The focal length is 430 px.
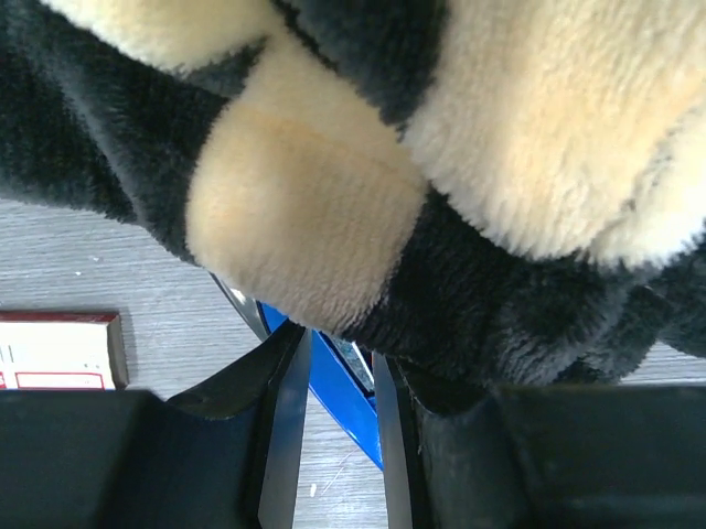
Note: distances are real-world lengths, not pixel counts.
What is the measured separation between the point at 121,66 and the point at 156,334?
0.557 feet

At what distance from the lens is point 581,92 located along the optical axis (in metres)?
0.046

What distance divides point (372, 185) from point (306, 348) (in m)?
0.074

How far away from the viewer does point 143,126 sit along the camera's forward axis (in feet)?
0.227

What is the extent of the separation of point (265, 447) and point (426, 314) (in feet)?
0.118

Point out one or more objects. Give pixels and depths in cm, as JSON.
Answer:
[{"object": "small blue stapler", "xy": [337, 386], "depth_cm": 19.2}]

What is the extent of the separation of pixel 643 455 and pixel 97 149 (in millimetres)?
85

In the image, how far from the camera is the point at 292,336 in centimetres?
11.7

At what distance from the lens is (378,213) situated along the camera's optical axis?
0.233 ft

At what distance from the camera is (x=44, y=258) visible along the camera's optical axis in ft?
0.659

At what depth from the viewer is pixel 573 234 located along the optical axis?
58 millimetres

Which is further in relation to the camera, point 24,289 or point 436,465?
point 24,289

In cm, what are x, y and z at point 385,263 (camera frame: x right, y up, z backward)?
(0.7, 0.1, -7.5)

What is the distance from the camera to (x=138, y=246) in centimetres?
19.9

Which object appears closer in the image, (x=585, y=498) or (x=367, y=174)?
(x=585, y=498)

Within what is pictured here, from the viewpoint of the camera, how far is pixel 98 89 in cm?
6.6

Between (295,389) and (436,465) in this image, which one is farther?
(295,389)

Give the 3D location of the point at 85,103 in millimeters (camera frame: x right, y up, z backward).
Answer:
(-42, 26, -68)
